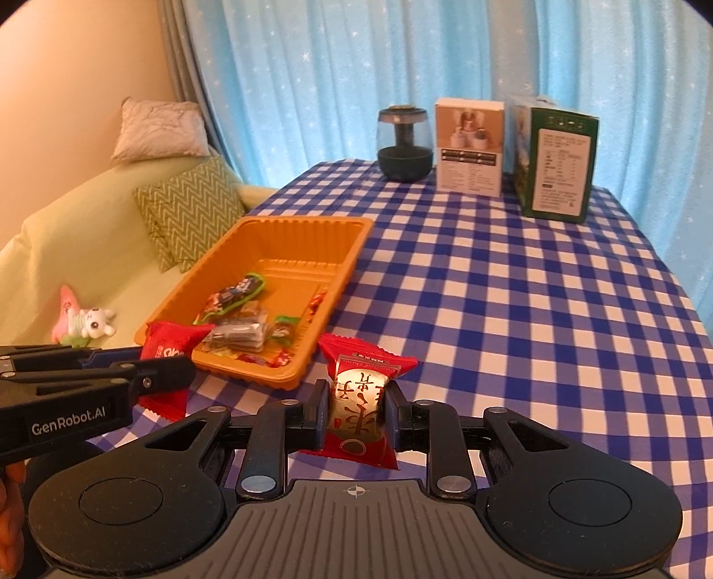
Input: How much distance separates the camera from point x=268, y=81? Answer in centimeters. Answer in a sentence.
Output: Looking through the camera, point x=268, y=81 is about 107 centimeters away.
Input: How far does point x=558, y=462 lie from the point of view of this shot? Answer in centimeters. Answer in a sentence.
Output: The estimated depth of point x=558, y=462 from the camera is 6 centimeters.
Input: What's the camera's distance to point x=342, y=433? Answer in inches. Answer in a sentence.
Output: The z-distance from the camera to point x=342, y=433 is 5 inches.
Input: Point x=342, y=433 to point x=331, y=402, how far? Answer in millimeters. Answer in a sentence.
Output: The real-world distance between point x=342, y=433 and point x=331, y=402 is approximately 14 millimeters.
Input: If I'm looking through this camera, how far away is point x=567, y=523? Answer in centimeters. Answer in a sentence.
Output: The z-distance from the camera to point x=567, y=523 is 4 centimeters.
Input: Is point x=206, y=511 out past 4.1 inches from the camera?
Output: no
